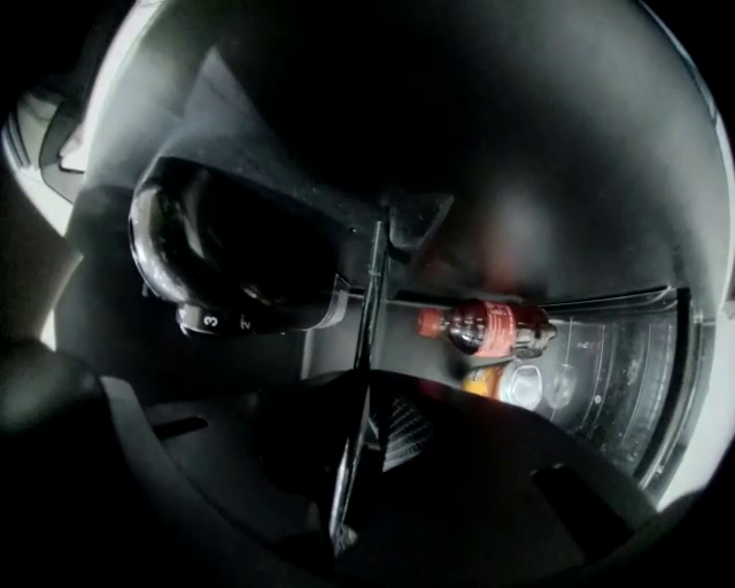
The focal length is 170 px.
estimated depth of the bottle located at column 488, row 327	138mm
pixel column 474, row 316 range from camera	148mm
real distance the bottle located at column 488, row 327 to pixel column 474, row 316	17mm
